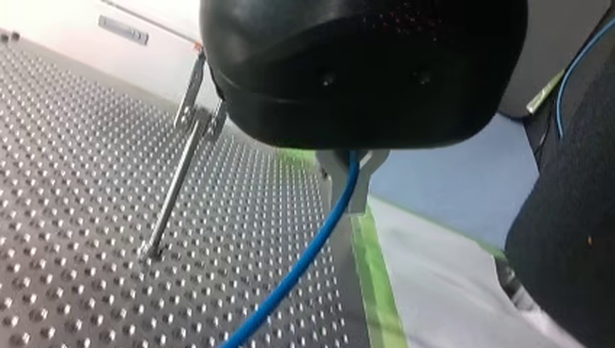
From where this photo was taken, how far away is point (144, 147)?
0.515 m
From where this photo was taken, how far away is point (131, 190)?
0.421 m
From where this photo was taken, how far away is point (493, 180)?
1.025 m
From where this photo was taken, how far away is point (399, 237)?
0.635 m
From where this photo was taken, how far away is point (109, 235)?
0.348 m
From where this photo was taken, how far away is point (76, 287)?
0.287 m
